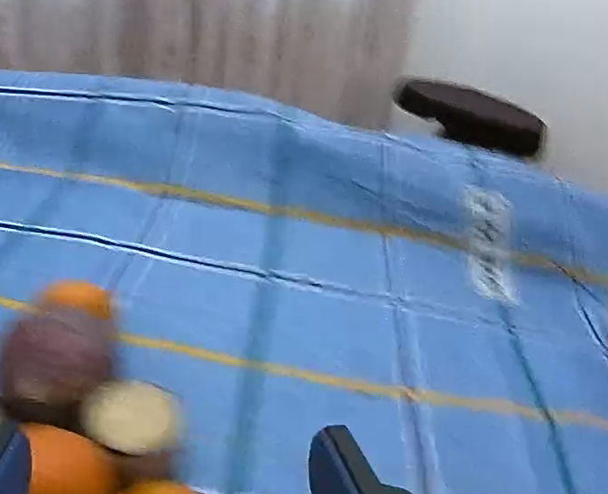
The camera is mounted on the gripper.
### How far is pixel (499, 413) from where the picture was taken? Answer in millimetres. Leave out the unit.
253

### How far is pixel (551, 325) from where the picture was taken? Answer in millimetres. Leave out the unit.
342

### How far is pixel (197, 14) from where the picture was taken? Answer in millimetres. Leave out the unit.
1437

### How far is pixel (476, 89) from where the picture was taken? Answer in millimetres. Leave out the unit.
2278

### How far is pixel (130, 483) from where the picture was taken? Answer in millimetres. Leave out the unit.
164

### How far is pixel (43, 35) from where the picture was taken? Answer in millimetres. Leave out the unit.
1149

